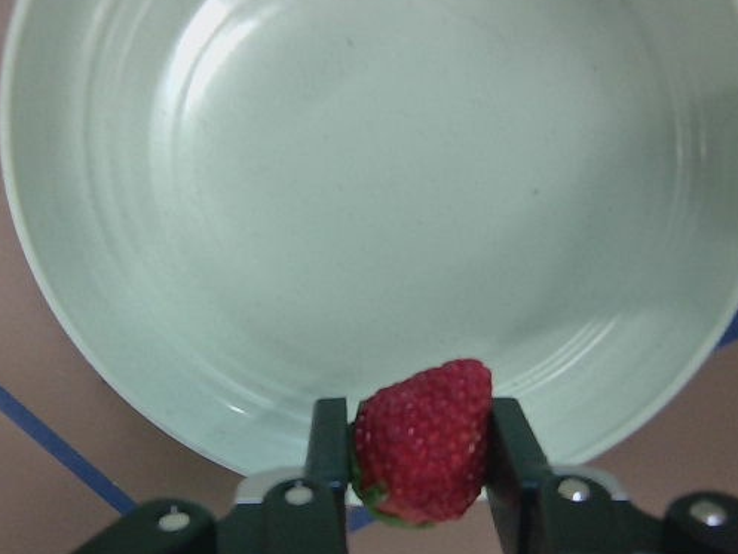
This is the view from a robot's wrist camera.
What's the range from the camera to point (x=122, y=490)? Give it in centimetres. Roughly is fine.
approx. 28 centimetres

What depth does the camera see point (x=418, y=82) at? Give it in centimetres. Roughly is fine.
approx. 19 centimetres

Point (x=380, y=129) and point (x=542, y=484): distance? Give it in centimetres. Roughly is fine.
approx. 11 centimetres

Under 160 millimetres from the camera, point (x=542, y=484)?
yep

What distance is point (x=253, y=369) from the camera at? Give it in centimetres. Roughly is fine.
approx. 23 centimetres

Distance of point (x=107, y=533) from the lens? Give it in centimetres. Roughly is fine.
approx. 10 centimetres

